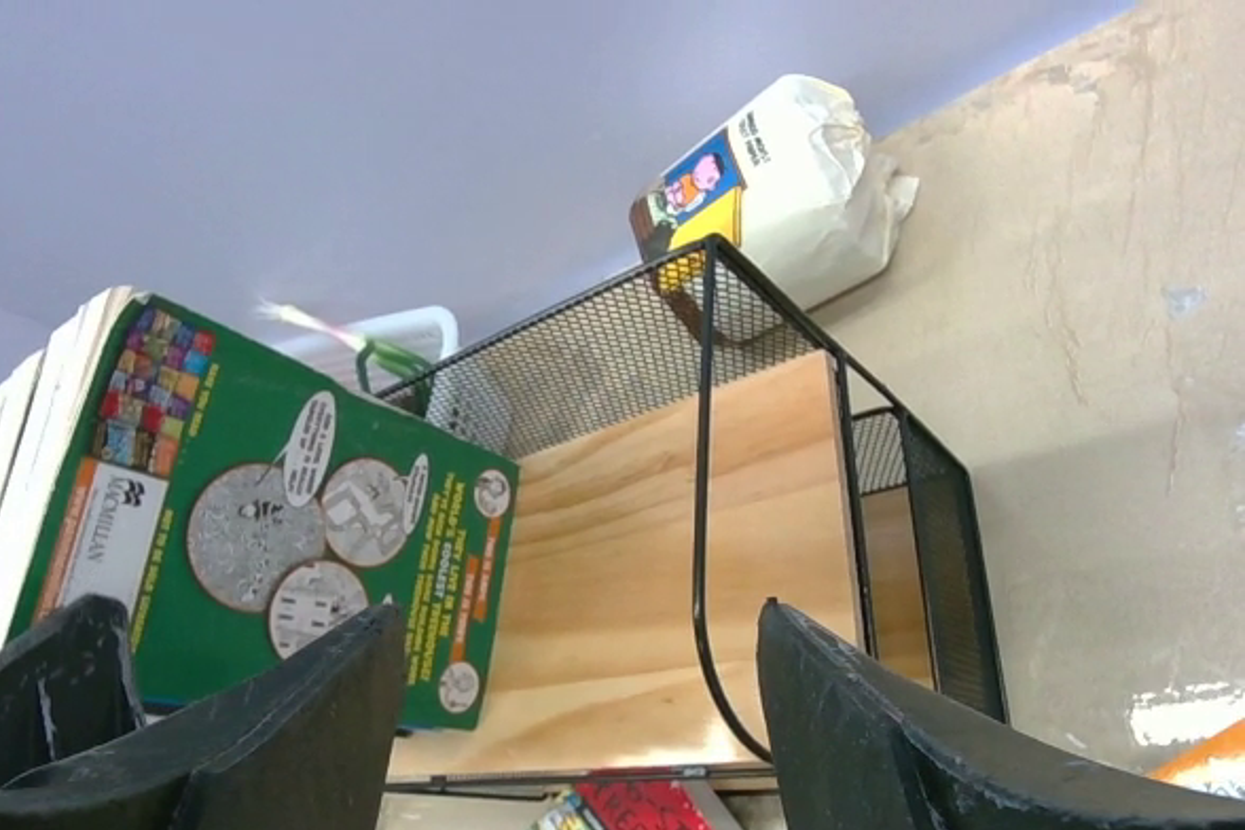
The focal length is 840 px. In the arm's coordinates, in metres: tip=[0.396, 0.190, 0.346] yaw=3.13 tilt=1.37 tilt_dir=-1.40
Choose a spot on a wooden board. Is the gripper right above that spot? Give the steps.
Wooden board: pixel (598, 687)
Where the gripper would land: (1058, 784)
Gap right in the picture ≈ -0.126 m
Gap up in the picture ≈ 0.035 m
Picture right, in the arm's axes = (cos(yaw), sin(yaw)) = (cos(3.13), sin(3.13)) = (-1.000, 0.012)
Picture up, in the arm's axes = (-sin(yaw), cos(yaw)) = (-0.012, -1.000)
Move = gap right × picture right + gap up × picture up = -0.126 × (-1.000, 0.012) + 0.035 × (-0.012, -1.000) = (0.126, -0.037) m
New position = tip + move = (0.396, 0.190) + (0.126, -0.037) = (0.522, 0.153) m
Length of the move = √(0.126² + (-0.037)²) = 0.131 m
Lined up (within 0.02 m)? 0.131 ≥ 0.02, so no
